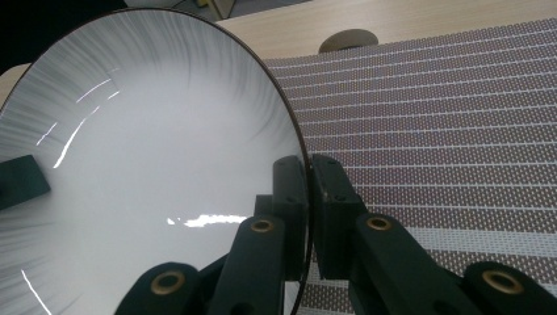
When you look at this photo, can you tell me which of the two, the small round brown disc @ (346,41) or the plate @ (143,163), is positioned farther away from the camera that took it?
The small round brown disc
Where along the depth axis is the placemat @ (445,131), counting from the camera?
17.8 centimeters
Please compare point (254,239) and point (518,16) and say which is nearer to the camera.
Point (254,239)
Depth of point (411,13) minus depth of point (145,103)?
8.0 centimeters
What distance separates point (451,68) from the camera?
20.1 centimeters
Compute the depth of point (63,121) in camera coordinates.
16.4 centimeters
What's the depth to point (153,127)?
16.3 centimeters
